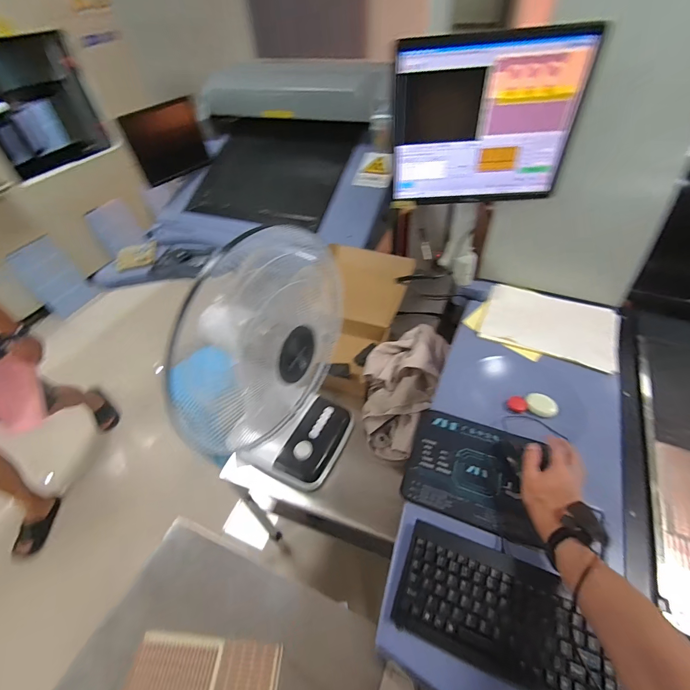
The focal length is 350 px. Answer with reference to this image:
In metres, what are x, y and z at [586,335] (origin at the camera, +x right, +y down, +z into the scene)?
(0.608, -0.024, 0.882)

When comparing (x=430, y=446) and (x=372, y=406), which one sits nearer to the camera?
(x=430, y=446)

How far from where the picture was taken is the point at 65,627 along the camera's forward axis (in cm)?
156.0

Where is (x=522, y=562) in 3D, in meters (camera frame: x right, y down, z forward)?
(0.279, 0.341, 0.551)

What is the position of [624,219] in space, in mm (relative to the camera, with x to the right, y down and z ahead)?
(668, -301, 840)

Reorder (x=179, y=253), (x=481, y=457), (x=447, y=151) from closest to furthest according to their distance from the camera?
(x=481, y=457), (x=447, y=151), (x=179, y=253)

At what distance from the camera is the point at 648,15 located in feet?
2.370

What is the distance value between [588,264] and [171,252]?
167.2 centimetres

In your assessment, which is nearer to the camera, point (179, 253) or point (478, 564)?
point (478, 564)

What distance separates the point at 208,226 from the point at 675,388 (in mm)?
1868

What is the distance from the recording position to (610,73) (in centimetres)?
80.6

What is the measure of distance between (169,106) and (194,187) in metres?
0.351

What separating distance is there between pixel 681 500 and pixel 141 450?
7.446 feet

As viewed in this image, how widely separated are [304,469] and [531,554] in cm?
55.0

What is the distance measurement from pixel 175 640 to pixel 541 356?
1.034 m

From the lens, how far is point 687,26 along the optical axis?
681 mm

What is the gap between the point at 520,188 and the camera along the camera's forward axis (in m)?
0.785

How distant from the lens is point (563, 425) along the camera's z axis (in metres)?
0.737

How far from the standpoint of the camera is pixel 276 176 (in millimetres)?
1834

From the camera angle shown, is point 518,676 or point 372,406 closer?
point 518,676

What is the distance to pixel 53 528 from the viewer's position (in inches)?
62.08

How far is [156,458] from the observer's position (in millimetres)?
2086

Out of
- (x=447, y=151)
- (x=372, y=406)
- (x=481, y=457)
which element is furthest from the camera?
(x=372, y=406)
